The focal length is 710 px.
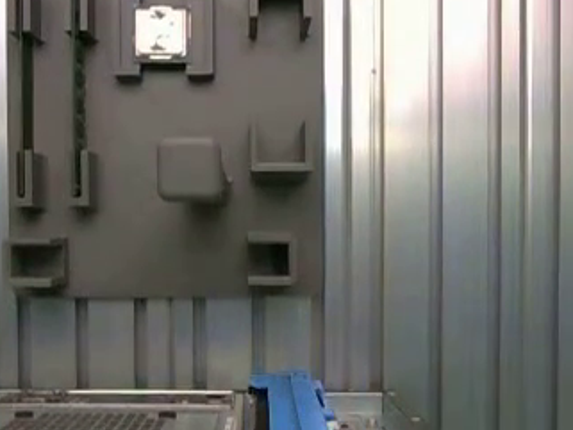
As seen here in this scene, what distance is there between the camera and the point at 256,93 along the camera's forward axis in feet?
1.551

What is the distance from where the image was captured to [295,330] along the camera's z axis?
47.3cm

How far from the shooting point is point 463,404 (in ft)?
1.562

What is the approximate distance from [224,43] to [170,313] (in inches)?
7.16

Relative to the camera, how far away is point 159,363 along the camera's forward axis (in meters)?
0.466

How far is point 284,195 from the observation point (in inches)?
18.58

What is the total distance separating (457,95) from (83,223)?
0.871ft

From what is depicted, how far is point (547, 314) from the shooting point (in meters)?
0.482

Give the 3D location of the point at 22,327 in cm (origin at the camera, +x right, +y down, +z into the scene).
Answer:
(-17.9, 7.6, 46.7)

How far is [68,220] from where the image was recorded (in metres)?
0.463

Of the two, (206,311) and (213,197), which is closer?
(213,197)

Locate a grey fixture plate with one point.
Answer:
[165,134]

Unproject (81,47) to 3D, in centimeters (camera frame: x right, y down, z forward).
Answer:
(-13.3, -10.8, 46.0)

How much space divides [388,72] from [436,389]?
218 mm

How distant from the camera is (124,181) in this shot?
46.5 cm

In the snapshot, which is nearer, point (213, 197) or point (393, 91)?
point (213, 197)

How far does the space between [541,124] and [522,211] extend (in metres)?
0.061
